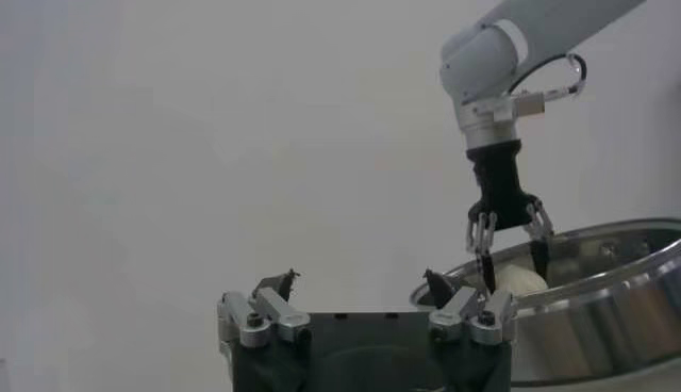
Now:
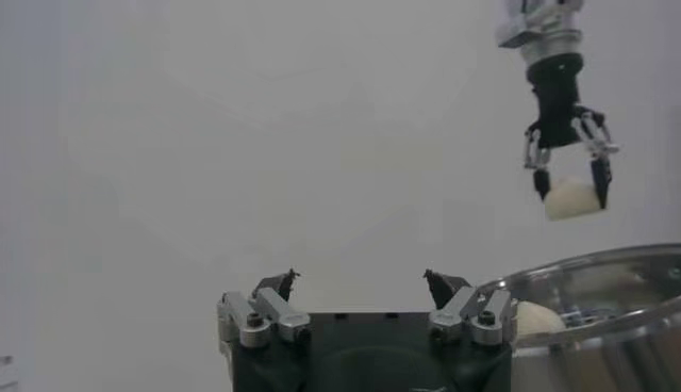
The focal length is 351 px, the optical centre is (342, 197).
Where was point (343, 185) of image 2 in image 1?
[328, 169]
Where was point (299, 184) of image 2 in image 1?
[284, 168]
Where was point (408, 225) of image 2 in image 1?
[392, 208]
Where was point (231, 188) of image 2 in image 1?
[216, 171]
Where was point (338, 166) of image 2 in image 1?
[323, 150]
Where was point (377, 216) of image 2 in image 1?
[361, 200]
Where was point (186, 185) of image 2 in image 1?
[170, 168]
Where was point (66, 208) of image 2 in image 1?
[47, 190]
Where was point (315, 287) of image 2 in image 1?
[300, 269]
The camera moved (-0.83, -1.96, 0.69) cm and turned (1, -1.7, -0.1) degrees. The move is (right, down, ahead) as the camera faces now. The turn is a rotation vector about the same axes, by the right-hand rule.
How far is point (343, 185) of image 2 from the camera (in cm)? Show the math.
In image 1: (328, 169)
Lens distortion: small
Corrected for the turn = (328, 169) rotated by (-1, 1.7, 0.1) degrees = (338, 175)
Parallax in y = 175 - 185 = -10 px
Pixels from centre = 175 - 197 = -22 px
Depth = (focal length × move down - pixels from centre × move ahead) / parallax = (351 × (-1.96) - (-22) × 0.69) / (-10) = (-687.96 - (-15.18)) / (-10) = -672.78 / (-10) = 67.3 cm
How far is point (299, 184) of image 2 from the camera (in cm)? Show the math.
In image 1: (284, 168)
Lens distortion: small
Corrected for the turn = (284, 168) rotated by (-1, 1.7, 0.1) degrees = (295, 174)
Parallax in y = 174 - 184 = -10 px
Pixels from centre = 174 - 197 = -23 px
Depth = (focal length × move down - pixels from centre × move ahead) / parallax = (351 × (-1.96) - (-23) × 0.69) / (-10) = (-687.96 - (-15.87)) / (-10) = -672.09 / (-10) = 67.2 cm
